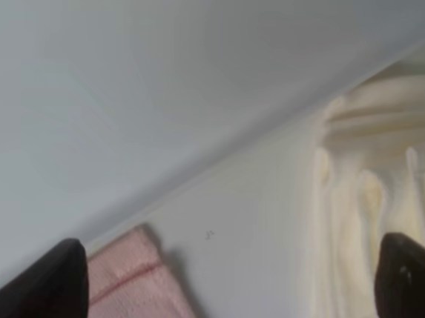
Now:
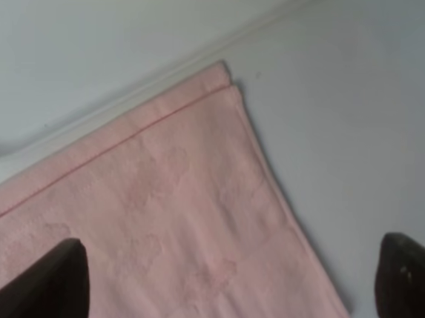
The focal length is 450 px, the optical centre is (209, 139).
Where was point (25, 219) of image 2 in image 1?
out of view
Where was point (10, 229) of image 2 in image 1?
out of view
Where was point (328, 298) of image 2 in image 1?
out of view
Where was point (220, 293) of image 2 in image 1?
out of view
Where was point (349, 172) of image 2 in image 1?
out of view
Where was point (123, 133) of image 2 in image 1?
out of view
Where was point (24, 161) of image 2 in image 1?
out of view
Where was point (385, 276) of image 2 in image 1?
on the gripper
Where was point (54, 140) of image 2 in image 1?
out of view
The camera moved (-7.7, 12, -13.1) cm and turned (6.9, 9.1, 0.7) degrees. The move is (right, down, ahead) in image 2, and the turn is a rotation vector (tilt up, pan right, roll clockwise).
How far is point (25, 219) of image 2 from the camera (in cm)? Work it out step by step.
Match in image 1: out of view, so can't triangulate
Depth: about 26.9 cm
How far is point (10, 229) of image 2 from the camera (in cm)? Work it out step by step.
Match in image 1: out of view, so can't triangulate
Depth: about 26.6 cm
